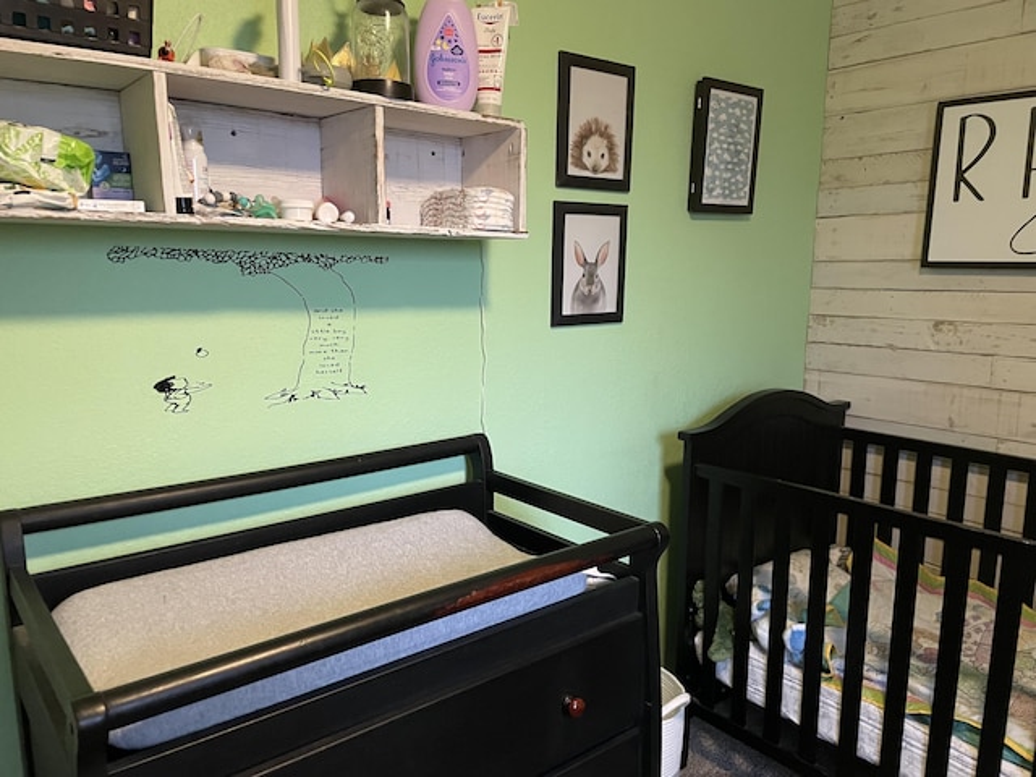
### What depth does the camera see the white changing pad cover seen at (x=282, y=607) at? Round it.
Around 180 centimetres.

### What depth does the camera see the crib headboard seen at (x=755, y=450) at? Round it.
Around 288 centimetres.

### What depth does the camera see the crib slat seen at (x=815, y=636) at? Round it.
Around 243 centimetres.

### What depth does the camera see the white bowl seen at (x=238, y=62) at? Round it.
Around 181 centimetres.

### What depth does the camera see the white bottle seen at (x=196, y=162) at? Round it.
Around 183 centimetres.

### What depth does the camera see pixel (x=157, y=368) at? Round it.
Around 196 centimetres.

